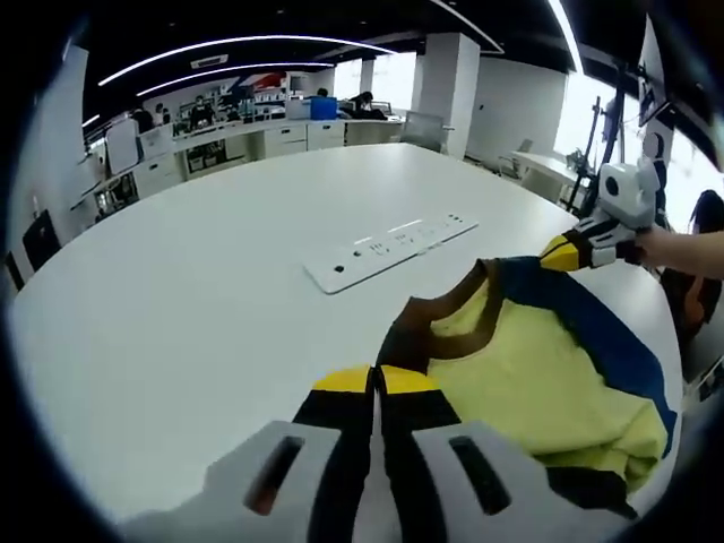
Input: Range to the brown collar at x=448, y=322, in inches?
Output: The camera is 7.5 inches from the brown collar at x=448, y=322.
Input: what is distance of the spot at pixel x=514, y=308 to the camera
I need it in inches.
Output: Roughly 8.7 inches.
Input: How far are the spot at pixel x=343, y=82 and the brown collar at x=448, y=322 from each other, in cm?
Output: I get 702.7 centimetres.
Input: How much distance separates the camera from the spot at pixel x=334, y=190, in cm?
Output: Roughly 43.9 centimetres.
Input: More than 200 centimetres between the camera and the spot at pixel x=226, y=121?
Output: Yes.
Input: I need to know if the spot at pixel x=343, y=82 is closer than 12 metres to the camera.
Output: Yes.
